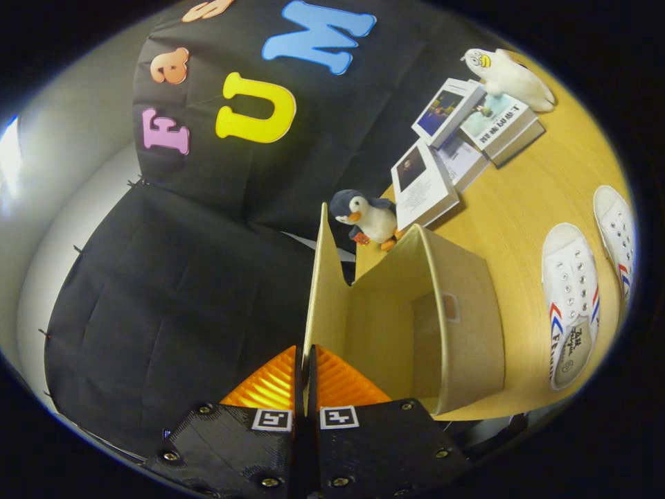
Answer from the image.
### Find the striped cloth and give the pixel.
I can't see the striped cloth here.

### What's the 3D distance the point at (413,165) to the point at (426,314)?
around 43.7 cm

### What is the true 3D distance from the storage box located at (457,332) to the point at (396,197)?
around 49.0 cm

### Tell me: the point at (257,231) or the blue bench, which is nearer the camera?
I don't see a blue bench.

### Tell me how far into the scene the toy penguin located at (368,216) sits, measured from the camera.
around 60.5 cm

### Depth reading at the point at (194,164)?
around 88.3 cm

